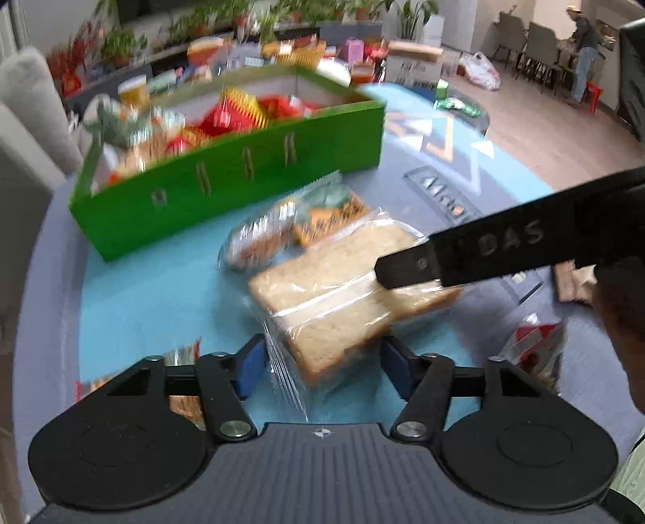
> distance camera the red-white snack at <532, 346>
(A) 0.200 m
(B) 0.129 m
(B) 0.129 m
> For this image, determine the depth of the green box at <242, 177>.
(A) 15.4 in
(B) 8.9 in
(B) 8.9 in
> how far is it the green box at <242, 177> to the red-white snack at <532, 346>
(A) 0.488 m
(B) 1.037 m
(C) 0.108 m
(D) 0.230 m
(D) 0.230 m
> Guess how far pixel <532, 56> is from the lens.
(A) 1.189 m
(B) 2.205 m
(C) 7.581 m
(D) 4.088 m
(B) 2.205 m
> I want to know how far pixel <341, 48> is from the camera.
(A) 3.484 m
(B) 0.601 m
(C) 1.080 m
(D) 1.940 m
(D) 1.940 m
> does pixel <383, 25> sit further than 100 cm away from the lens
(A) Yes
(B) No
(A) Yes
